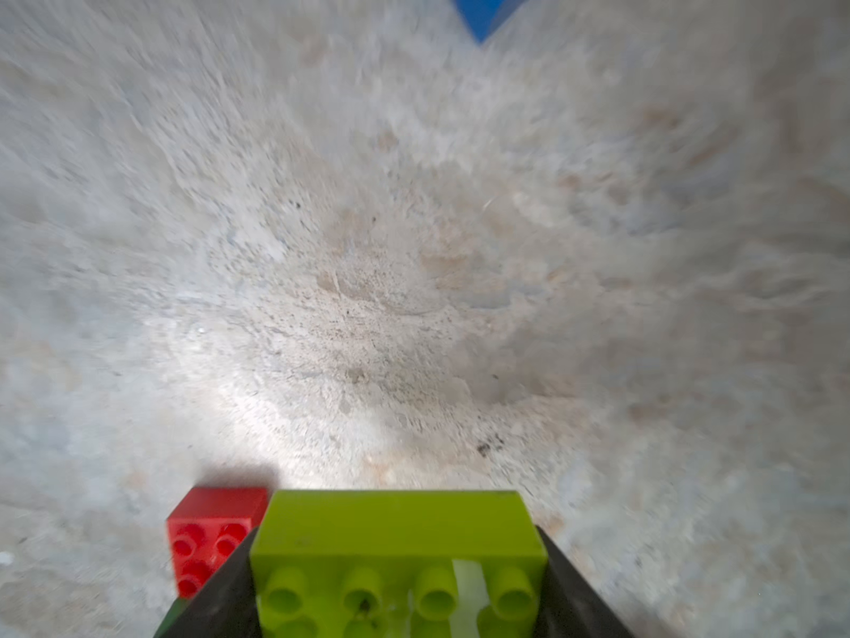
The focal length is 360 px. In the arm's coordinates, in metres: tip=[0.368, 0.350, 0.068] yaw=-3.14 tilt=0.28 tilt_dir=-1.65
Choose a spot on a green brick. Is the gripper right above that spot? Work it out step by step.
Green brick: at (368, 563)
Where the gripper would land: (393, 540)
Gap right in the image: about -0.006 m
Gap up in the image: about 0.014 m, after correcting for the viewing angle (in raw pixels, the point is below the landing spot)
Image right, in the arm's axes = (cos(yaw), sin(yaw)) = (cos(-3.14), sin(-3.14)) = (-1.000, -0.002)
Image up, in the arm's axes = (-sin(yaw), cos(yaw)) = (0.002, -1.000)
Move = gap right * image right + gap up * image up = -0.006 * (-1.000, -0.002) + 0.014 * (0.002, -1.000) = (0.006, -0.014) m
Goal = tip + move = (0.368, 0.350) + (0.006, -0.014) = (0.374, 0.336) m
Distance to move = sqrt(0.006^2 + (-0.014)^2) = 0.015 m
Lined up (within 0.02 m)? 0.015 < 0.02, so yes
